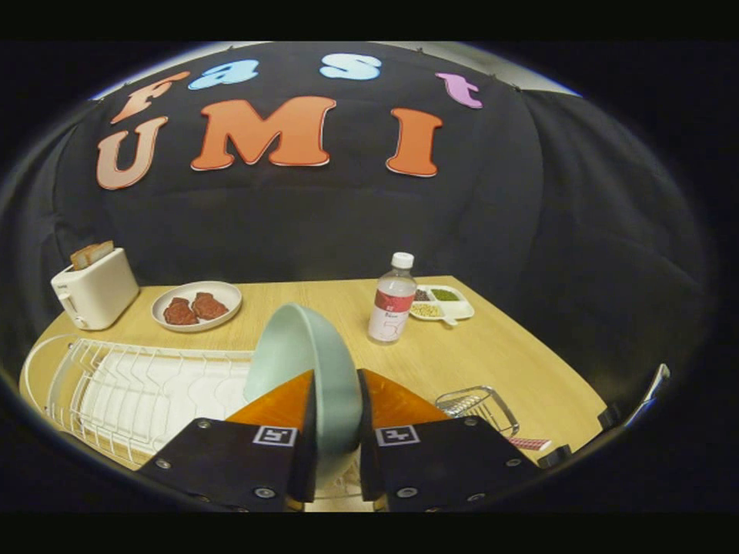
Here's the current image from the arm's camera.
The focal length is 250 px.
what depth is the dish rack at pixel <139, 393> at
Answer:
approximately 20.2 cm
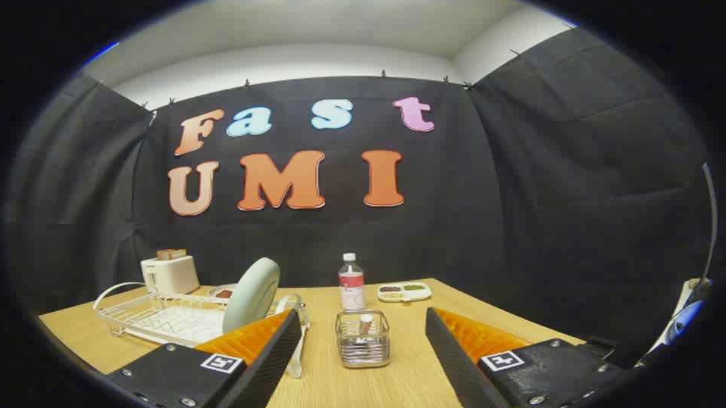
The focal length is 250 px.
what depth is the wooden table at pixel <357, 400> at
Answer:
approximately 21.5 cm
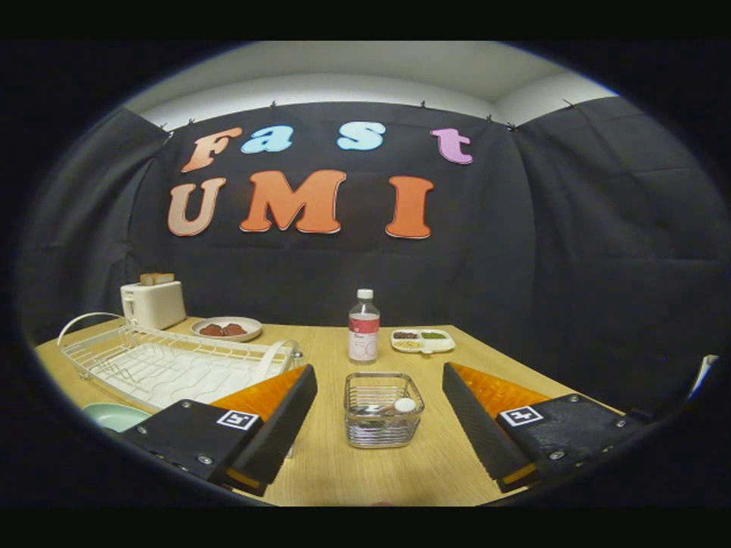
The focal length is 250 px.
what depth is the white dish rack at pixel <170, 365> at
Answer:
approximately 33.1 cm
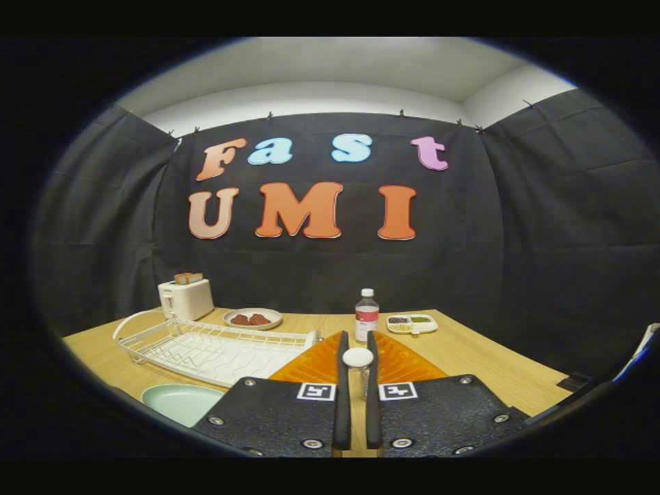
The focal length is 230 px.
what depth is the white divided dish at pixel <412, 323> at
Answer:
approximately 65.5 cm
